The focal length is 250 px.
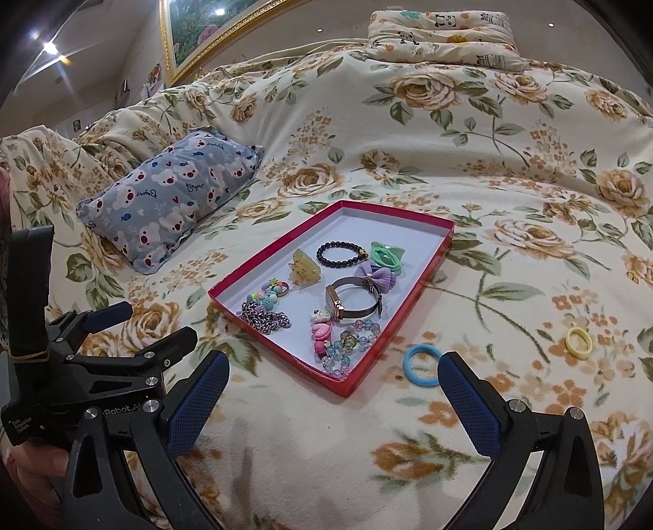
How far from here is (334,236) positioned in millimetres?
398

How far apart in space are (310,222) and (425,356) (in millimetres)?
282

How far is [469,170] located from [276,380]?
1.921 ft

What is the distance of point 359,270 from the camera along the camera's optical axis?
29.9 cm

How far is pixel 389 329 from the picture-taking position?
8.27 inches

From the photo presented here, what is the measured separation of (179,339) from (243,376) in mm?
82

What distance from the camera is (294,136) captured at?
0.645m

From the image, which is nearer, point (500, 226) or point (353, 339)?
point (353, 339)

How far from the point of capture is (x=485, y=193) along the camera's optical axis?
42.9 cm

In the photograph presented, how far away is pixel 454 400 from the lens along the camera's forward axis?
3.58 inches

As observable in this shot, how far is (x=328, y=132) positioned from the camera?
0.593 meters

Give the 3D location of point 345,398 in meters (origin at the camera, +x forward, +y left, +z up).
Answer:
(0.181, -0.011, -0.094)

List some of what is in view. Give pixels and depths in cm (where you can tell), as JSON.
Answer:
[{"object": "blue hair ring", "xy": [422, 364]}, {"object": "silver chain", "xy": [263, 319]}, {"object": "yellow hair ring", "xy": [579, 343]}, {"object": "panda-print pillow", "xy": [445, 35]}, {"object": "black bead bracelet", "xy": [342, 253]}, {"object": "shallow red tray", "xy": [269, 253], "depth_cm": 35.3}]

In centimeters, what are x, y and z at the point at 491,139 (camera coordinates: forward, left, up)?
(43.0, -37.3, 32.7)

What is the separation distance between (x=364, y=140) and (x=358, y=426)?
24.35 inches

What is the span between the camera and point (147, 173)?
499 mm

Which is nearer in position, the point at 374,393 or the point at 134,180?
the point at 374,393
